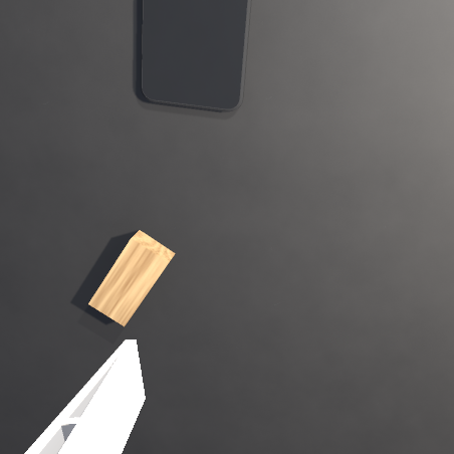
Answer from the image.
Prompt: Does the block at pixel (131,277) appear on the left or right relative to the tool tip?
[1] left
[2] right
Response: [1] left

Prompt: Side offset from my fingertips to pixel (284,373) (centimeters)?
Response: Left 1.3 centimeters.

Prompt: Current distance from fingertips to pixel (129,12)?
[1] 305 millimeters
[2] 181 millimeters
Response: [1] 305 millimeters

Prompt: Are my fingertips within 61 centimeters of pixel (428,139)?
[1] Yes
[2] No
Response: [1] Yes

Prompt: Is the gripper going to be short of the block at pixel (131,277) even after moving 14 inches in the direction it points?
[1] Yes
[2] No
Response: [2] No

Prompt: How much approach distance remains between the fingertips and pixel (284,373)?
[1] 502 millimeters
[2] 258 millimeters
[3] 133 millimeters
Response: [2] 258 millimeters

